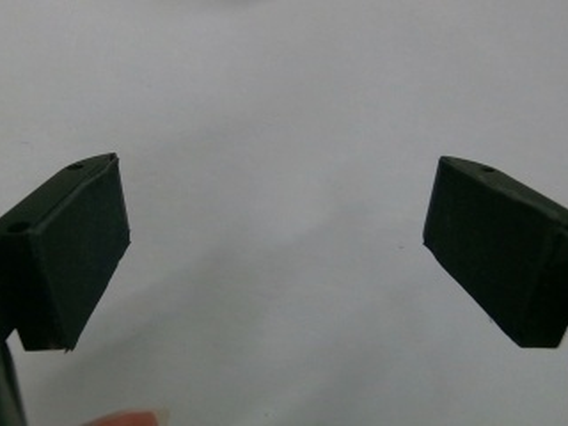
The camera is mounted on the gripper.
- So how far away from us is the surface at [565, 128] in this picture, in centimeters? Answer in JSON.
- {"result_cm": 18.6}
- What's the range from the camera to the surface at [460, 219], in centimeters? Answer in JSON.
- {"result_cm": 9.1}
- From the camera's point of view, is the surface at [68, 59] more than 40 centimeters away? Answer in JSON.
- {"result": false}
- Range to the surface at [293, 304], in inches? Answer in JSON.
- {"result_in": 5.0}
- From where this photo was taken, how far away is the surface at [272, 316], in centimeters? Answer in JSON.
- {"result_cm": 12.3}
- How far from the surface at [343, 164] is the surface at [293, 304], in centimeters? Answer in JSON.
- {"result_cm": 6.2}
